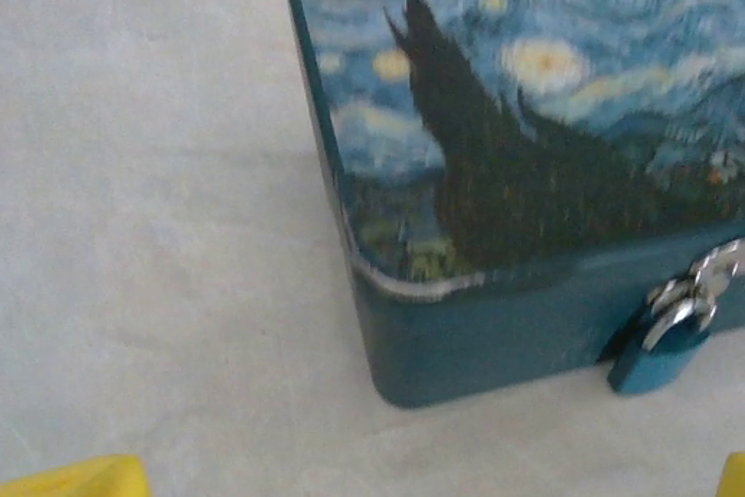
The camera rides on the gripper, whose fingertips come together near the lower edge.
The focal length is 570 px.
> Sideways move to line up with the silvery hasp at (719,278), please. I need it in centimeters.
right by 7.2 centimeters
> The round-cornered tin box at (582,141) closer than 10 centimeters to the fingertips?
yes
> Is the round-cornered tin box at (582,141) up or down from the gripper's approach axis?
up
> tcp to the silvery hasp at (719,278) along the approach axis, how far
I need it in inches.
2.3 inches
